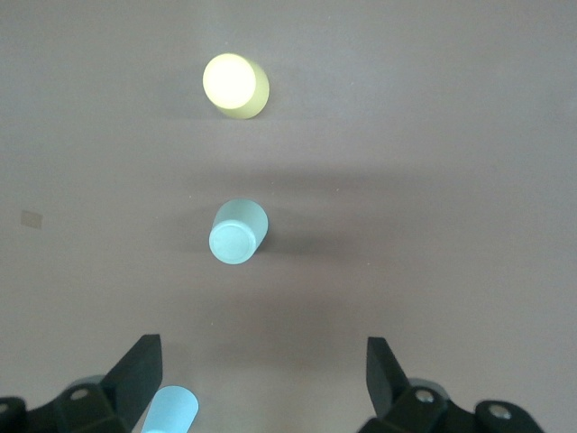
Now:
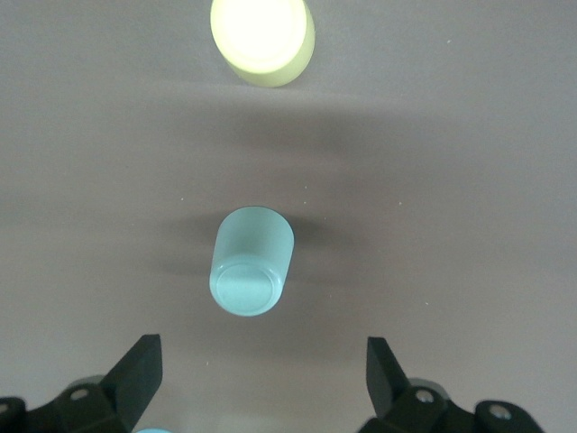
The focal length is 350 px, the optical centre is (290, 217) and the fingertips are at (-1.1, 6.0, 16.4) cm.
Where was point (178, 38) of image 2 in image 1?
[185, 93]
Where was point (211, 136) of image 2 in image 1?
[208, 153]
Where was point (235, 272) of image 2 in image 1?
[226, 231]
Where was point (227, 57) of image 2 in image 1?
[213, 101]
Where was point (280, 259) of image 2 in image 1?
[257, 226]
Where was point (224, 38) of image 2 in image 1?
[210, 91]
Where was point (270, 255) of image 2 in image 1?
[249, 221]
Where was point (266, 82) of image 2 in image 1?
[239, 115]
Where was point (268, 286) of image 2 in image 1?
[248, 239]
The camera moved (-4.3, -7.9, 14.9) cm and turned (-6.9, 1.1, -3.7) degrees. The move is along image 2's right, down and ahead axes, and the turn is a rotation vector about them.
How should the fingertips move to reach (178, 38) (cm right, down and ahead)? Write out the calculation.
Same point in image 1: (185, 93)
Lens distortion: small
Corrected for the turn = (185, 93) rotated by (6.9, -1.1, 3.7) degrees = (182, 35)
Disparity in x = 182 - 178 = 4 px, too small to triangulate
Depth ≈ 27.8 cm
Right of the camera ≈ -9.0 cm
Down from the camera ≈ -14.4 cm
Offset = (right, down, depth) - fingertips = (-9.0, -14.4, 27.8) - (-1.1, 6.0, 16.4) = (-7.9, -20.4, 11.4) cm
Would the fingertips close on that exact spot? no
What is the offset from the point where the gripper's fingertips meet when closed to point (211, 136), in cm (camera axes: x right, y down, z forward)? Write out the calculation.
Same point in image 1: (208, 153)
Lens distortion: small
Corrected for the turn = (208, 153) rotated by (6.9, -1.1, 3.7) degrees = (204, 102)
Disparity in y = 102 - 136 = -34 px
Pixels from centre = 102 - 217 = -115 px
Depth = (focal length * move down - pixels from centre * move ahead) / disparity = (350 * (-7.9) - (-115) * 14.9) / (-34) = (-2765 - (-1713.5)) / (-34) = -1051.5 / (-34) = 30.9 cm
Right of the camera = (x - centre x) * depth / focal length = (211 - 290) * 30.9 / 350 = -7.0 cm
Down from the camera = (y - centre y) * depth / focal length = (136 - 217) * 30.9 / 350 = -7.2 cm
Offset = (right, down, depth) - fingertips = (-7.0, -7.2, 30.9) - (-1.1, 6.0, 16.4) = (-5.9, -13.2, 14.5) cm
Would the fingertips close on that exact spot? no
